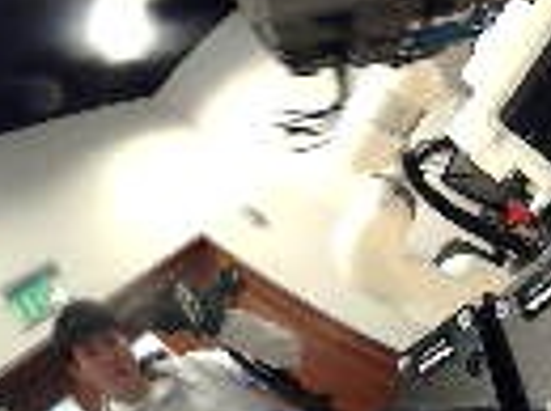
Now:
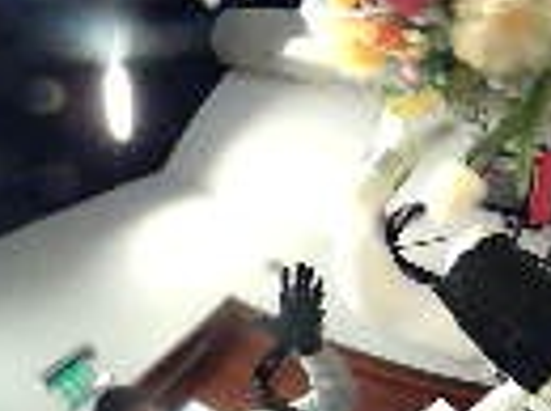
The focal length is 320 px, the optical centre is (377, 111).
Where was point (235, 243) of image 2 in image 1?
[214, 182]
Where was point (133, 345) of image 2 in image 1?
[96, 271]
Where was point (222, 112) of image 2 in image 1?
[222, 48]
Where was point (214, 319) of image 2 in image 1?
[181, 255]
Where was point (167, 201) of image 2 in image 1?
[152, 129]
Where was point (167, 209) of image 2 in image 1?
[151, 137]
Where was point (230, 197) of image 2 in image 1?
[218, 133]
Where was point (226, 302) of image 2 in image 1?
[196, 240]
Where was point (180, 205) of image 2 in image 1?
[164, 134]
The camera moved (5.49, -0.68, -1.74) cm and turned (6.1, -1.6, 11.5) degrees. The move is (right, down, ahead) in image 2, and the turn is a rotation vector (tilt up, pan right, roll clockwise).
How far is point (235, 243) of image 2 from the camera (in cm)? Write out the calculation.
Same point in image 1: (214, 182)
Lens distortion: too large to triangulate
Depth by eye ≈ 178.2 cm
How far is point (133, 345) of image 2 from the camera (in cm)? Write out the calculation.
Same point in image 1: (96, 271)
Lens distortion: too large to triangulate
Depth by eye ≈ 99.7 cm
